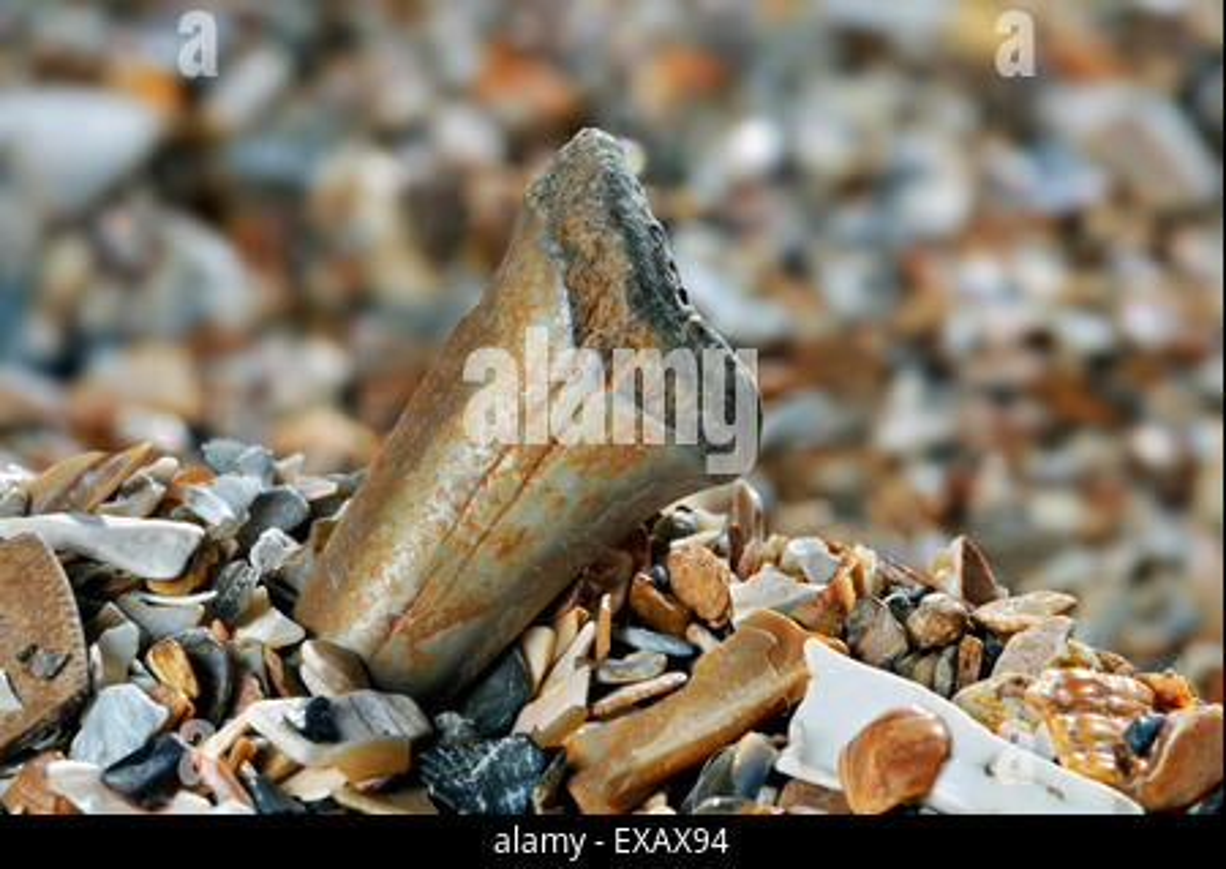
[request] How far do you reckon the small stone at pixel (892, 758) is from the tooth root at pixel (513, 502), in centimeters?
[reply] approximately 2.9 cm
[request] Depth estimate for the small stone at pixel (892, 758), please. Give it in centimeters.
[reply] approximately 12.3 cm
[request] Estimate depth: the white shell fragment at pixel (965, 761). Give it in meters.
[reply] approximately 0.124 m
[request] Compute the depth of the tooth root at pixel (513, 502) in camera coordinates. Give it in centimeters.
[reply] approximately 13.3 cm
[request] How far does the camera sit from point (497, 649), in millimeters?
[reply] approximately 142 mm
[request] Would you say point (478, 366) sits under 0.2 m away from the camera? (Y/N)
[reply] Y
